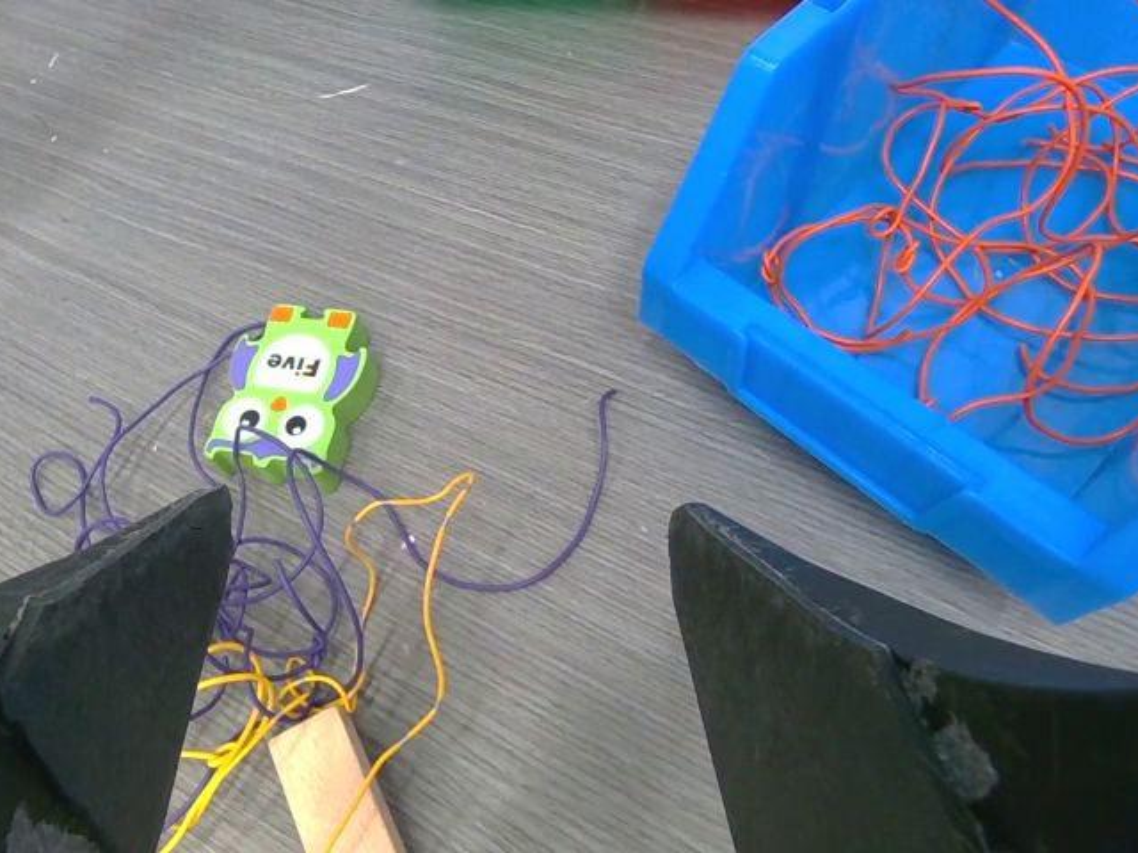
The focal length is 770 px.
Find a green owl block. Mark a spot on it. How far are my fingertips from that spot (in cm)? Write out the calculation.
Where the fingertips would meet: at (445, 516), depth ≈ 14.9 cm
Green owl block: at (303, 368), depth ≈ 29.2 cm
Ahead = object depth − fingertip depth = 29.2 − 14.9 = 14.3 cm
Right of the fingertips ≈ -5.7 cm
Down from the fingertips ≈ -4.0 cm
Total distance = √(ahead² + right² + down²) = √(14.3² + (-5.7)² + (-4.0)²) = 15.9 cm
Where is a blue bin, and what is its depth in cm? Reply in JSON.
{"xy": [1041, 507], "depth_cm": 19.1}
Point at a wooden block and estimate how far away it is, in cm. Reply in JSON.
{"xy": [317, 754], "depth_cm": 23.3}
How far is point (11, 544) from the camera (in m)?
0.299
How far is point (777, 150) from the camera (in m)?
0.229
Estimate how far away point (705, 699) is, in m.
0.129
